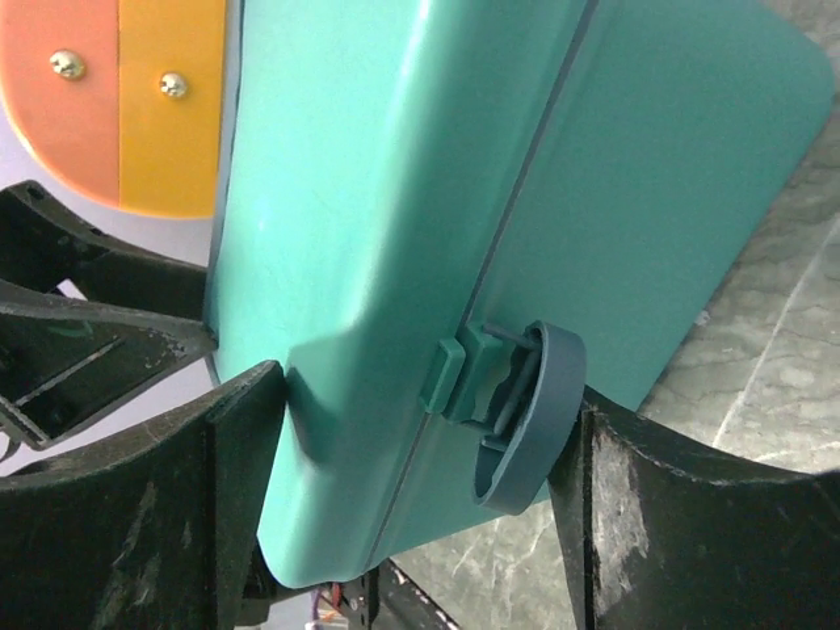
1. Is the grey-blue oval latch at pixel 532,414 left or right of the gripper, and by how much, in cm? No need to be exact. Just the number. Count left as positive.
-2
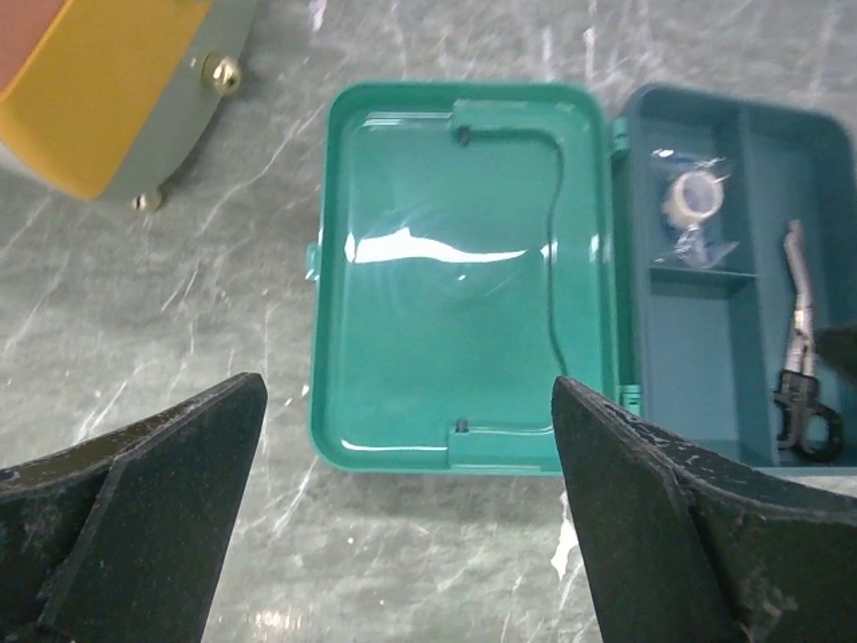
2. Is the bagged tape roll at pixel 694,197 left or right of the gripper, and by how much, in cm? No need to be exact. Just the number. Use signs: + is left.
-15
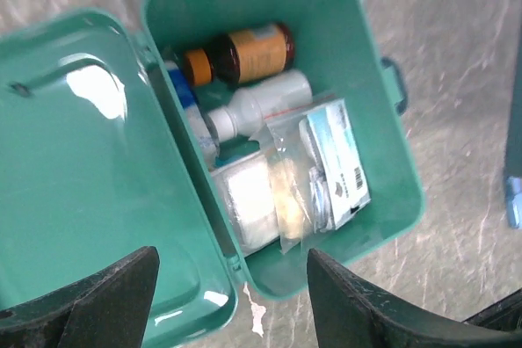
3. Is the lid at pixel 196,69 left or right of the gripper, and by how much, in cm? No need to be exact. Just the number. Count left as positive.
+5
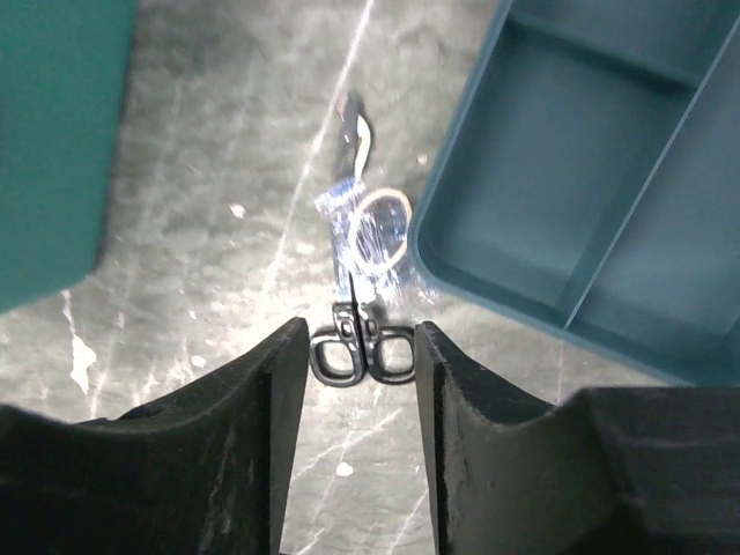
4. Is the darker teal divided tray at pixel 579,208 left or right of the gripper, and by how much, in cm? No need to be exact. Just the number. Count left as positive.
-9
